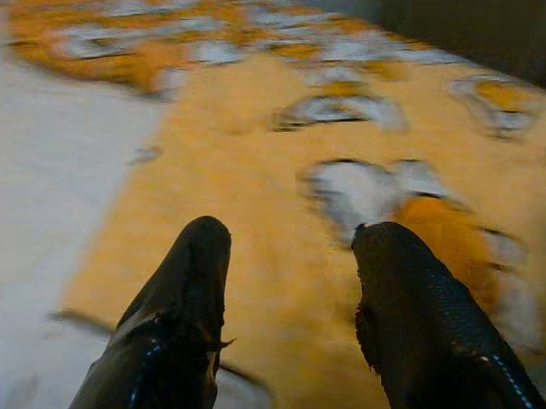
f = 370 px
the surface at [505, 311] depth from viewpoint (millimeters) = 362
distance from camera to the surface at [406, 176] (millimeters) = 396
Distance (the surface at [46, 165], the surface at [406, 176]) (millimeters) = 407
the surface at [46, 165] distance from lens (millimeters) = 419
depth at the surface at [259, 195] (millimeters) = 365
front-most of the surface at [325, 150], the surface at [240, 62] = surface at [325, 150]
